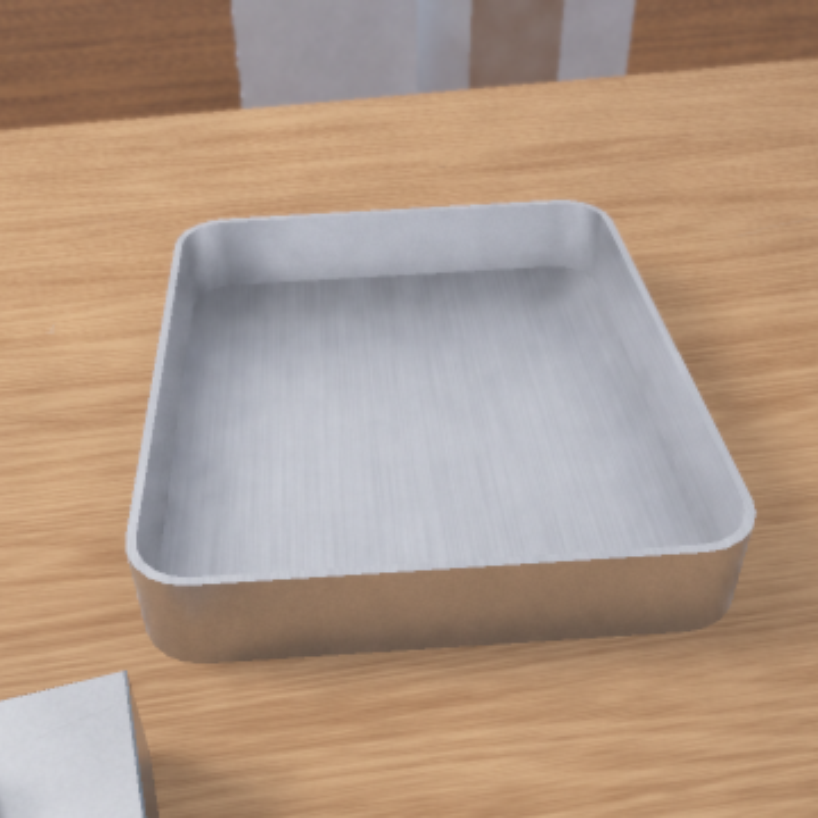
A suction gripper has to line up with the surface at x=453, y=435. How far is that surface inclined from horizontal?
0 deg.
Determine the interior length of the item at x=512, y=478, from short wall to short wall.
0.137 m.
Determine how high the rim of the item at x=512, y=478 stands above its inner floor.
0.021 m.
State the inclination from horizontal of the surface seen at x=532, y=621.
90 deg.
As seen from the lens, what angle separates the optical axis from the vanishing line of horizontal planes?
39 deg.
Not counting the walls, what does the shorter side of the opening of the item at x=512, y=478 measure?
0.119 m.
